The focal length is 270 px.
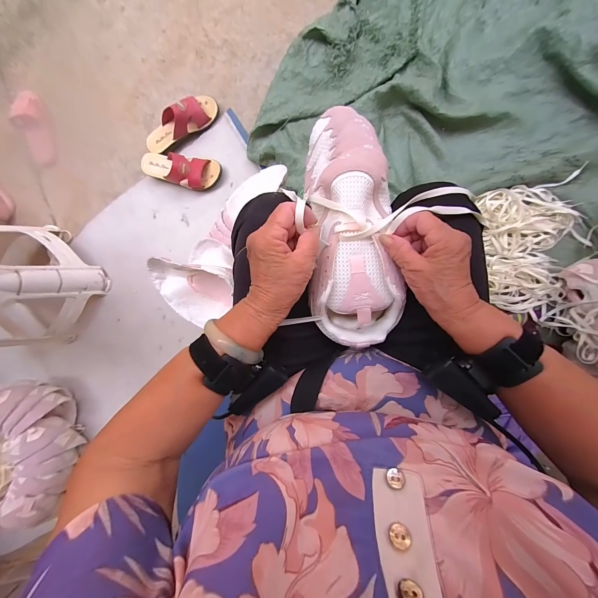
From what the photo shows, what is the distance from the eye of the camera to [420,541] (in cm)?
15.7

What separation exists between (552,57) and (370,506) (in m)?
0.98

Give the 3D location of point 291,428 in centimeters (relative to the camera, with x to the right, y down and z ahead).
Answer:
(-0.7, 10.9, 22.3)

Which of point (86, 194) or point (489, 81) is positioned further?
point (86, 194)

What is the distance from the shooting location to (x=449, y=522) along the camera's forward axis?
6.40 inches

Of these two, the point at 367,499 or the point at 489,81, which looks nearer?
the point at 367,499

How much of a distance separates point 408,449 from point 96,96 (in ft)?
3.87

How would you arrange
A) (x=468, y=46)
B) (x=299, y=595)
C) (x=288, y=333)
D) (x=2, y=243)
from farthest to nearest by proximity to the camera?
(x=2, y=243)
(x=468, y=46)
(x=288, y=333)
(x=299, y=595)

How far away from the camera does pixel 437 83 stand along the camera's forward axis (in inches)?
24.64

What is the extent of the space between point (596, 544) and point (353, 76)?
90.2 centimetres

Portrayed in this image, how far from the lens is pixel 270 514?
16.4 centimetres

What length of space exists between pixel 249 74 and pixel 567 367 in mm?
930

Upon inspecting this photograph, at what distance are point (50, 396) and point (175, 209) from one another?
26.33 inches

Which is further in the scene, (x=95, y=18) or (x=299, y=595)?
(x=95, y=18)

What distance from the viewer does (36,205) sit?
2.897 feet

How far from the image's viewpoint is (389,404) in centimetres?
27.7

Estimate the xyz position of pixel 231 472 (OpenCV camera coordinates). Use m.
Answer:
(-0.050, 0.127, 0.195)

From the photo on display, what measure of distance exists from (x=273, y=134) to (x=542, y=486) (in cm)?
83.8

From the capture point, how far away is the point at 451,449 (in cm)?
19.2

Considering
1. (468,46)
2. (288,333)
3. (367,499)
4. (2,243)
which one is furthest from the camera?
(2,243)

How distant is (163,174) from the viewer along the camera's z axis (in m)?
0.76

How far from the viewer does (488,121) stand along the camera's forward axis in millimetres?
649

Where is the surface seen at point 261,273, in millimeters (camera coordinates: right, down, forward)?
(-35, -24, 249)
